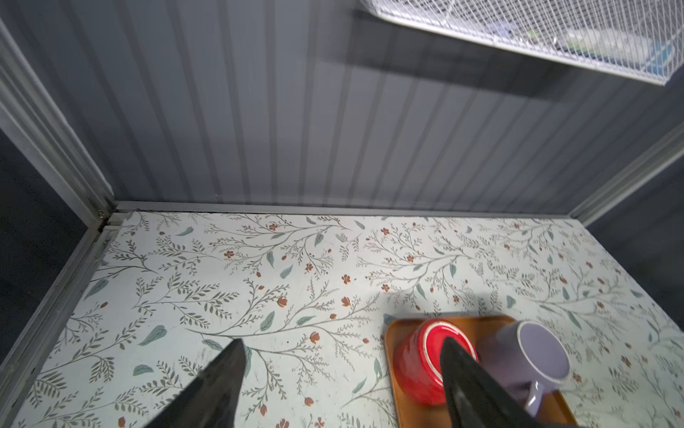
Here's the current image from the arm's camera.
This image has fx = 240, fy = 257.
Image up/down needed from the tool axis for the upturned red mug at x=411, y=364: down
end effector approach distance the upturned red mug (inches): 5.3
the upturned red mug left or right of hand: right
